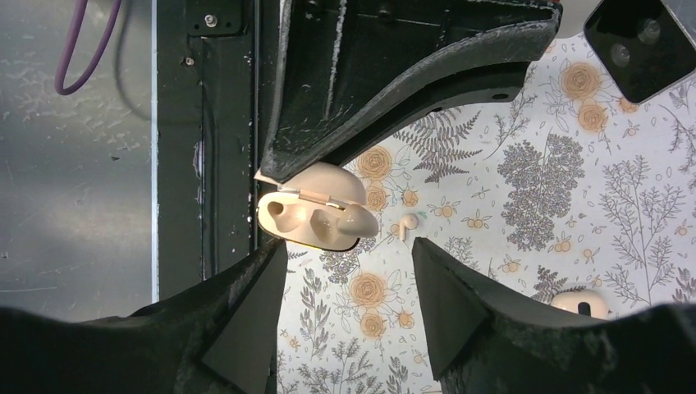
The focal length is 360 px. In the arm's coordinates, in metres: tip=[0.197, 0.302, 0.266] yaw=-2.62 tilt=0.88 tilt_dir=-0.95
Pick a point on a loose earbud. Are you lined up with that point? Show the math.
Loose earbud: at (405, 224)
Spot straight below the gripper: (354, 240)
Error right in the picture ≈ 0.031 m
Error up in the picture ≈ -0.009 m, ignoring height (the point only appears above the landing spot because of the viewpoint)
Picture right, in the arm's axes = (cos(yaw), sin(yaw)) = (cos(-2.62), sin(-2.62)) = (-0.867, -0.498)
Picture up, in the arm's axes = (-sin(yaw), cos(yaw)) = (0.498, -0.867)
Move = error right × picture right + error up × picture up = 0.031 × (-0.867, -0.498) + (-0.009) × (0.498, -0.867) = (-0.031, -0.008) m
Goal = tip + move = (0.197, 0.302) + (-0.031, -0.008) = (0.166, 0.294) m
Distance to move = √((-0.031)² + (-0.008)²) = 0.032 m
Lined up (within 0.02 m)? 0.032 ≥ 0.02, so no
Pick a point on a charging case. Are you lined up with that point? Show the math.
Charging case: at (312, 210)
Spot straight below the gripper: (354, 240)
Error right in the picture ≈ -0.019 m
Error up in the picture ≈ 0.015 m
Picture right, in the arm's axes = (cos(yaw), sin(yaw)) = (cos(-2.62), sin(-2.62)) = (-0.867, -0.498)
Picture up, in the arm's axes = (-sin(yaw), cos(yaw)) = (0.498, -0.867)
Move = error right × picture right + error up × picture up = -0.019 × (-0.867, -0.498) + 0.015 × (0.498, -0.867) = (0.024, -0.004) m
Goal = tip + move = (0.197, 0.302) + (0.024, -0.004) = (0.221, 0.298) m
Distance to move = √(0.024² + (-0.004)²) = 0.024 m
Lined up (within 0.02 m)? 0.024 ≥ 0.02, so no
